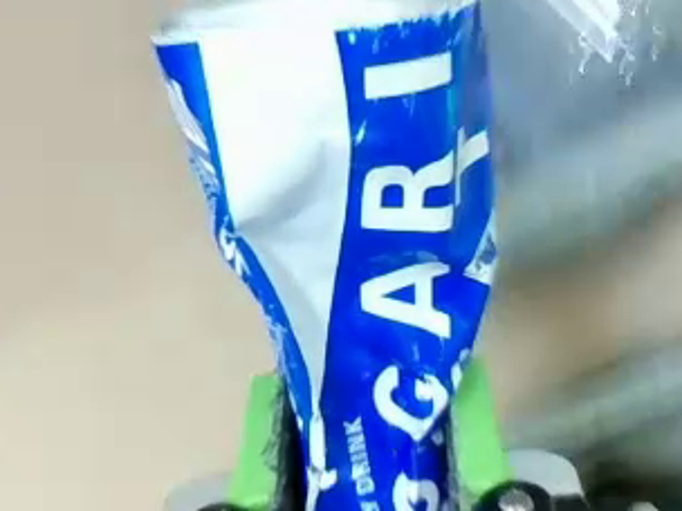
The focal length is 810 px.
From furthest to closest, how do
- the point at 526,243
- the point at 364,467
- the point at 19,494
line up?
the point at 19,494, the point at 526,243, the point at 364,467

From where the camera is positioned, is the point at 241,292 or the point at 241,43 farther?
the point at 241,292

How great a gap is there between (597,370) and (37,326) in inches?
12.92

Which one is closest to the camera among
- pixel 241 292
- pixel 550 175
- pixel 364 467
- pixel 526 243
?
pixel 364 467

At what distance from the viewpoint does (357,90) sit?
102mm

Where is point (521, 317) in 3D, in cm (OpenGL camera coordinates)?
(8.5, -2.9, -37.6)

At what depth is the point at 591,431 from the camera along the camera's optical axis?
0.348 m

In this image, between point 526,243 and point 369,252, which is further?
point 526,243

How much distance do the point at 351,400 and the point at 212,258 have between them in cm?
32.3

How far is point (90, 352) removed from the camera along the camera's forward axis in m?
0.463

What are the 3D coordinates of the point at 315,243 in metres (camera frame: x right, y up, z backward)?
(-0.004, 0.002, -0.112)

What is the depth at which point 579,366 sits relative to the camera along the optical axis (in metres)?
0.364

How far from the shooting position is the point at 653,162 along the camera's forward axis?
0.270 meters

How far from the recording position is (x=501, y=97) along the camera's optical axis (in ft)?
1.230

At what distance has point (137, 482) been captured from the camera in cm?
44.7

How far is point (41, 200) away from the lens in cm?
48.3

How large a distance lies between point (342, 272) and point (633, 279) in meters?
0.277

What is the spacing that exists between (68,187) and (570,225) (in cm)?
31.1

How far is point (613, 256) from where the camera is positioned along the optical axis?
14.23 inches

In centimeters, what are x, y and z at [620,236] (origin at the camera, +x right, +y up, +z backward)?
(12.9, 0.8, -36.1)

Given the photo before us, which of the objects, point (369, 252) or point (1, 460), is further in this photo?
point (1, 460)

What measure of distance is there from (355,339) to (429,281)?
0.014 meters

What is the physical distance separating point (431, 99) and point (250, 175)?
26 mm
